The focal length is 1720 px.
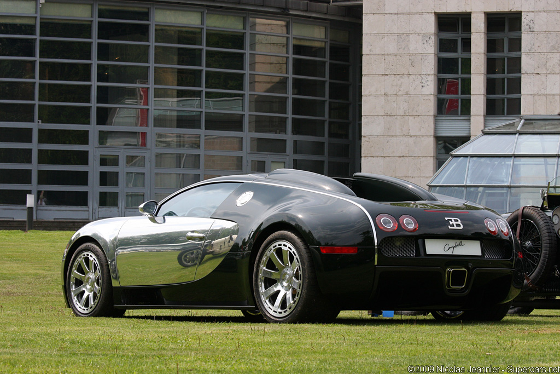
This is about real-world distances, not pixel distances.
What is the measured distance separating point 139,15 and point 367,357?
59.2 metres

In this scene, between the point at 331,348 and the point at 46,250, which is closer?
the point at 331,348

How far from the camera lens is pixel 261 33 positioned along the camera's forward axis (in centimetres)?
7012

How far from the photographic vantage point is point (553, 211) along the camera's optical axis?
55.7ft

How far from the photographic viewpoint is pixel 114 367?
26.5 ft

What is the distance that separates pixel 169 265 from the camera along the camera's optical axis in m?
14.4

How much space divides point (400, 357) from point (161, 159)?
2353 inches

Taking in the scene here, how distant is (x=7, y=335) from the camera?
36.1 feet

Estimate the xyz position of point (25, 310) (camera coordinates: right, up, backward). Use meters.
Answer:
(-2.41, -1.17, -16.31)

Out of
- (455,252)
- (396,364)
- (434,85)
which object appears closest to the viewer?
(396,364)

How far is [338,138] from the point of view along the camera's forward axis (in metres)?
74.7

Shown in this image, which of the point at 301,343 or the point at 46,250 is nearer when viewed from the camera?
the point at 301,343

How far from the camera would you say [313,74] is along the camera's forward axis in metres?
72.6

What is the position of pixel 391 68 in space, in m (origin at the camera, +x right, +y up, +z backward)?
(4.22, 4.48, -65.25)

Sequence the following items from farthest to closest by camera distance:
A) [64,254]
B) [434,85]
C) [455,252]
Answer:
[434,85] → [64,254] → [455,252]

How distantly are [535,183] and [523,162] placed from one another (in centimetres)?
118

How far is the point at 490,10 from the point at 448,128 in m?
4.73

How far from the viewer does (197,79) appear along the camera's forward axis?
68.6 metres

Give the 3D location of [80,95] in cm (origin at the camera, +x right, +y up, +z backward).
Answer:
(-769, 354, -6637)

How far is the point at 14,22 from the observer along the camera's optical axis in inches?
2581

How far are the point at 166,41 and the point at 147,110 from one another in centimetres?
282

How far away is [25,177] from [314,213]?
54.0 metres
